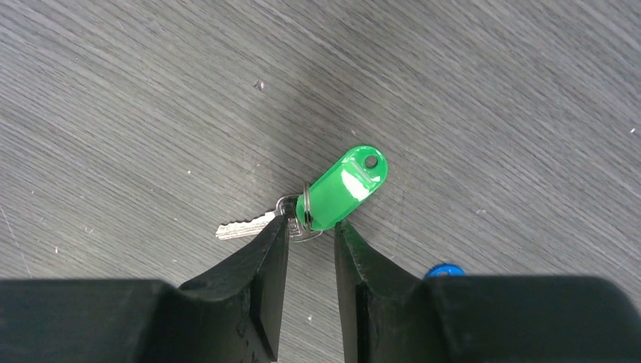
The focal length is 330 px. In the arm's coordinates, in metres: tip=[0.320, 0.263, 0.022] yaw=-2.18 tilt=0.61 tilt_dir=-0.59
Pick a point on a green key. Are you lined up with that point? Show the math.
Green key: pixel (340, 190)
Going straight down, the gripper lands at: (310, 221)
Error right in the picture ≈ 0.014 m
Error up in the picture ≈ 0.016 m
Picture right, in the arm's axes = (cos(yaw), sin(yaw)) = (cos(-2.18), sin(-2.18)) = (-0.572, -0.820)
Picture up, in the arm's axes = (-sin(yaw), cos(yaw)) = (0.820, -0.572)
Move = error right * picture right + error up * picture up = 0.014 * (-0.572, -0.820) + 0.016 * (0.820, -0.572) = (0.005, -0.021) m
Target = tip + move = (0.320, 0.263) + (0.005, -0.021) = (0.325, 0.242) m
Length of the move = sqrt(0.005^2 + (-0.021)^2) = 0.022 m
Lined up (within 0.02 m)? 0.022 >= 0.02, so no
